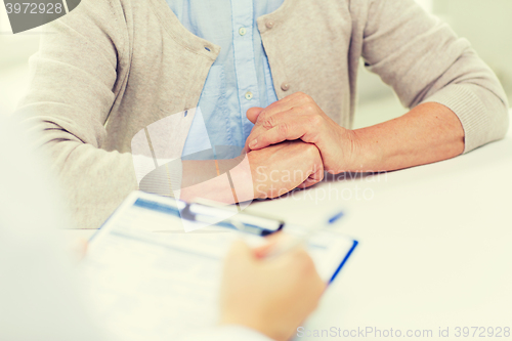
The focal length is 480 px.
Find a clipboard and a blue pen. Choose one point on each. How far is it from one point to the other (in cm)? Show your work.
Clipboard: at (176, 265), depth ≈ 48.7 cm
Blue pen: at (299, 239), depth ≈ 46.6 cm
Gap in the image plane ≈ 12.5 cm
Depth gap = 48.7 − 46.6 = 2.1 cm
Distance = √(gap in the image plane² + depth gap²) = √(12.5² + 2.1²) = 12.7 cm
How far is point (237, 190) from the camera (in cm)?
68.4
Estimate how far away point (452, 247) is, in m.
0.565
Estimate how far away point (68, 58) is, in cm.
70.1
